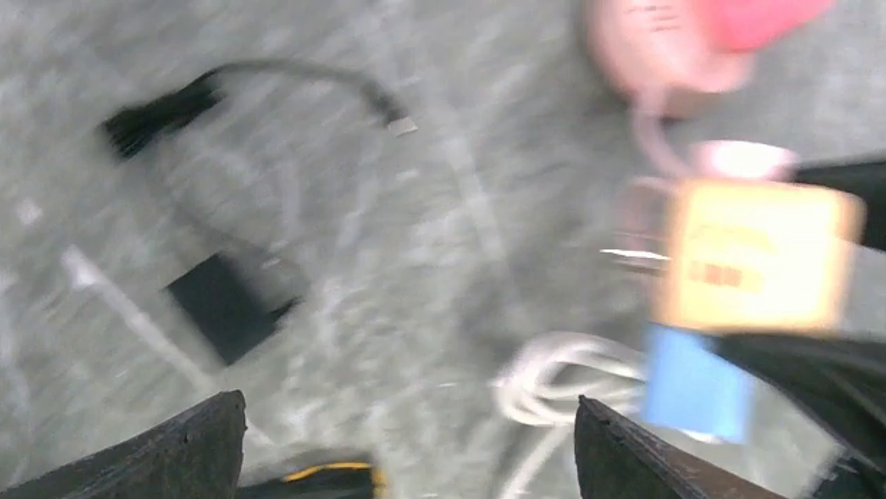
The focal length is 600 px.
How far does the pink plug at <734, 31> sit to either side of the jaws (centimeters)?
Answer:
Maybe 18.0cm to the right.
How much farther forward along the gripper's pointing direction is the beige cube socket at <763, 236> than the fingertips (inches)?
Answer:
3.2in more.
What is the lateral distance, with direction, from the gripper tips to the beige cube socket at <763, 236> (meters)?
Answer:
Approximately 0.122m to the right.
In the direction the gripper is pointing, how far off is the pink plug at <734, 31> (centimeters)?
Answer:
Approximately 27.8cm.
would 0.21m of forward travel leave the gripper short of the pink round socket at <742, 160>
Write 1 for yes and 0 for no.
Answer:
0
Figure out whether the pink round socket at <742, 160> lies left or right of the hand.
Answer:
Hmm, right.
